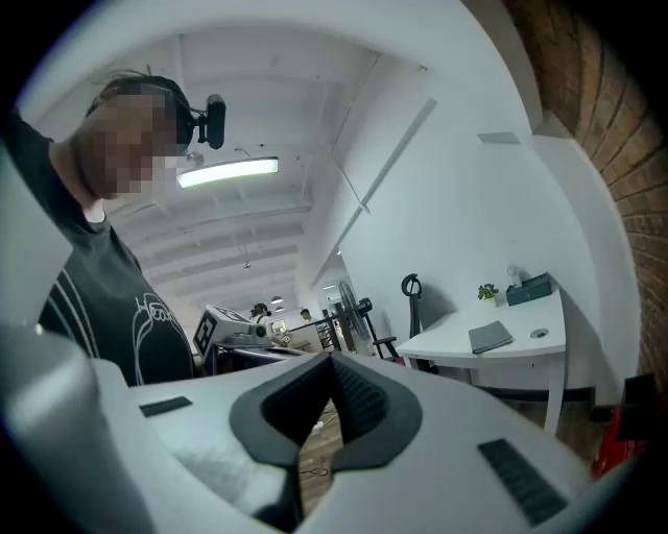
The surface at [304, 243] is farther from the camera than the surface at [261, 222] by 0.95 m.
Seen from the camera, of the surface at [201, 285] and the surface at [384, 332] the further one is the surface at [201, 285].
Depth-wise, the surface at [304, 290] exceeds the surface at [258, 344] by 4.58 m.
